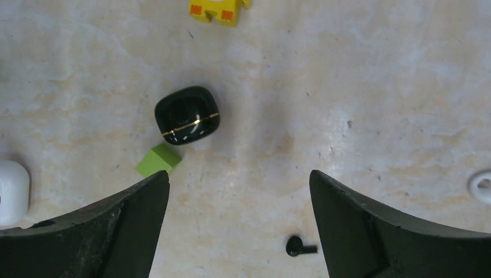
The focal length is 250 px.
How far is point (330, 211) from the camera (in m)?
0.114
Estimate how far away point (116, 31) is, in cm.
22.1
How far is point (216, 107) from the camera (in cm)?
21.1
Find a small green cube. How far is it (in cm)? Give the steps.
Location: (161, 159)
Endpoints: (146, 154), (168, 173)
Apparent size = sqrt((168 - 146)^2 + (173 - 154)^2) = 29 px
Physical size: about 2.5 cm
Depth = focal length * physical size / apparent size = 250 * 2.5 / 29 = 21.6 cm
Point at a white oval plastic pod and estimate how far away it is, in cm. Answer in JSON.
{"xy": [14, 176], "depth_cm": 23.9}
